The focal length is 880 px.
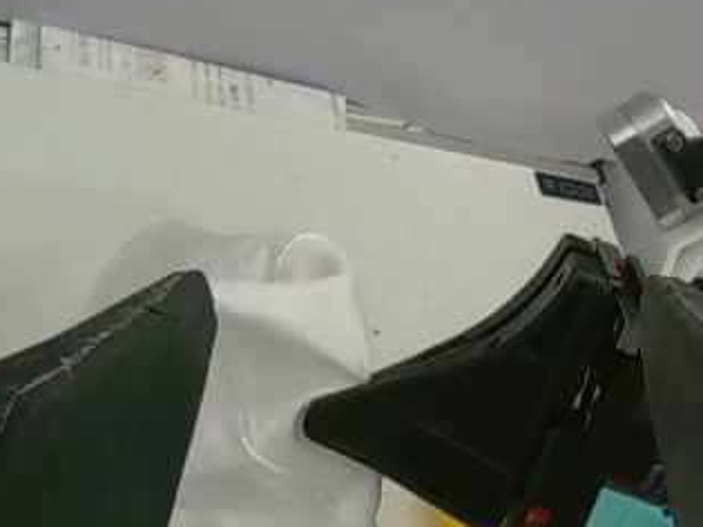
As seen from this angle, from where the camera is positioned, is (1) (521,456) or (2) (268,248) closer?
(1) (521,456)

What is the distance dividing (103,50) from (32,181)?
16.1 cm

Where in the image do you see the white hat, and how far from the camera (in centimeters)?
(259, 456), 33.2 centimeters

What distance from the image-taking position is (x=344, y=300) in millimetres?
348

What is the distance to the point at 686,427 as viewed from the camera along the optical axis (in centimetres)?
11.8

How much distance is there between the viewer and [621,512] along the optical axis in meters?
0.732

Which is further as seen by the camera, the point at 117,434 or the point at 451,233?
the point at 451,233

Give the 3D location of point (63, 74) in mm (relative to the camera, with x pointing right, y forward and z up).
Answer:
(-236, 746, 158)

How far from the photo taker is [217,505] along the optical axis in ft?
1.113

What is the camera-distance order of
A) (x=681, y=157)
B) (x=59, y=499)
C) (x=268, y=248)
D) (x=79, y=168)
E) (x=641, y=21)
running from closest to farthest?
1. (x=59, y=499)
2. (x=681, y=157)
3. (x=268, y=248)
4. (x=79, y=168)
5. (x=641, y=21)

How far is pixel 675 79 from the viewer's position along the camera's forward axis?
0.979 m

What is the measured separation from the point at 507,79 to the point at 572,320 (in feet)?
2.265

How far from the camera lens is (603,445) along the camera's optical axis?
0.930ft

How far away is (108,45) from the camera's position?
786 mm

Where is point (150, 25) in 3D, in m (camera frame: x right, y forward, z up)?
(-0.175, 0.782, 0.211)

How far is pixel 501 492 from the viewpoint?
309 mm

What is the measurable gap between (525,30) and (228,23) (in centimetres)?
29.4

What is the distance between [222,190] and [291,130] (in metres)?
0.113
